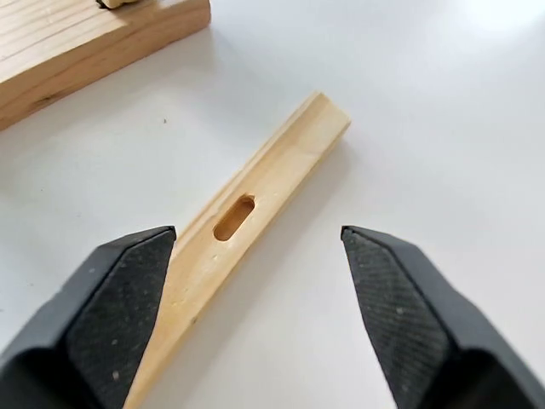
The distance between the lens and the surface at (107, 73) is 15.9 centimeters.
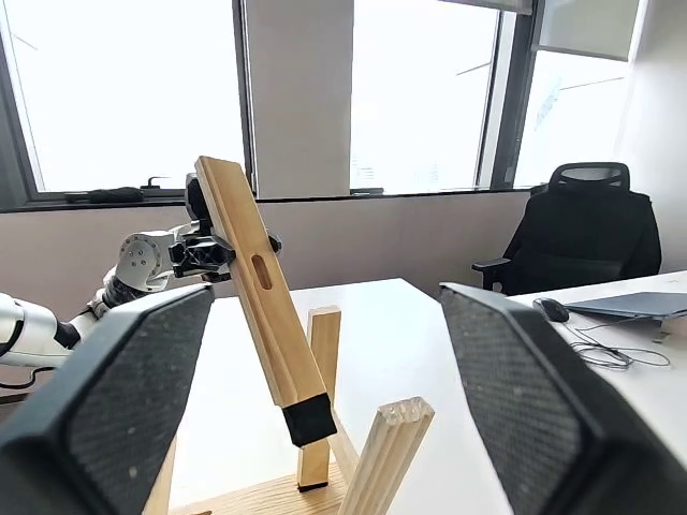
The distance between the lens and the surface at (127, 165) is 129.2 centimeters.
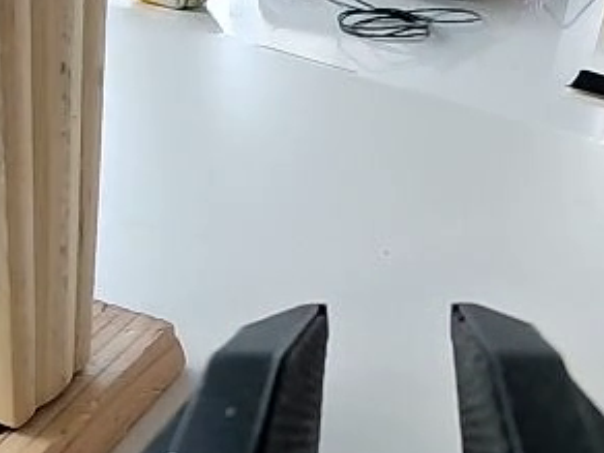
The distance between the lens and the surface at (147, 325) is 25.0 centimeters.
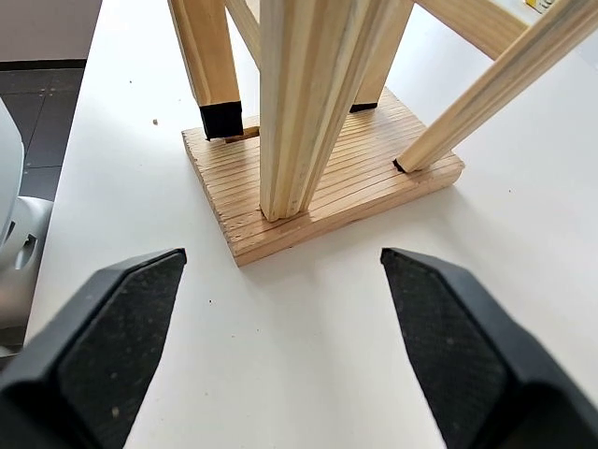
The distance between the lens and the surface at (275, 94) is 11.7 centimeters.
